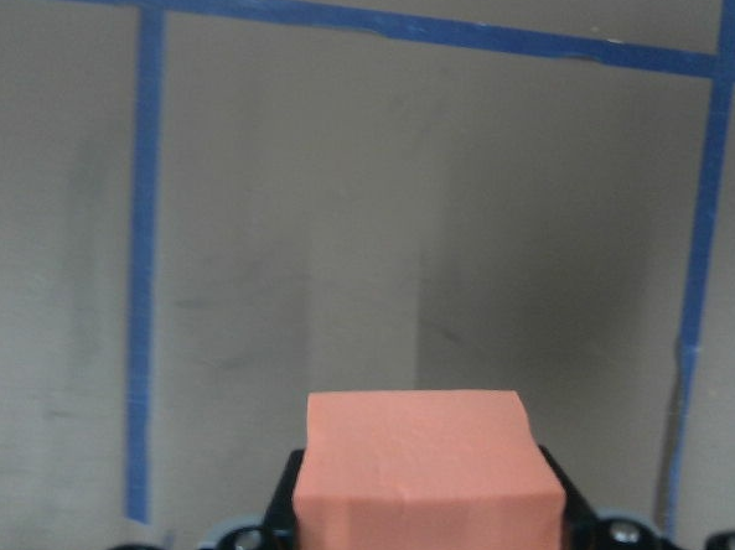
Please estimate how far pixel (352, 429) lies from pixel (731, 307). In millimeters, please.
199

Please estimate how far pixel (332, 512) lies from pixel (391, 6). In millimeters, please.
190

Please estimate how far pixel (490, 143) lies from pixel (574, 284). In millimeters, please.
71

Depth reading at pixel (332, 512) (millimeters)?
119

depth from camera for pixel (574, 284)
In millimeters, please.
247

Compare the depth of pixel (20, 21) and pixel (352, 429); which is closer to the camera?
pixel (352, 429)

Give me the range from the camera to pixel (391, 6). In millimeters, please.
227

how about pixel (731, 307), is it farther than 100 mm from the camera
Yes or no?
Yes.

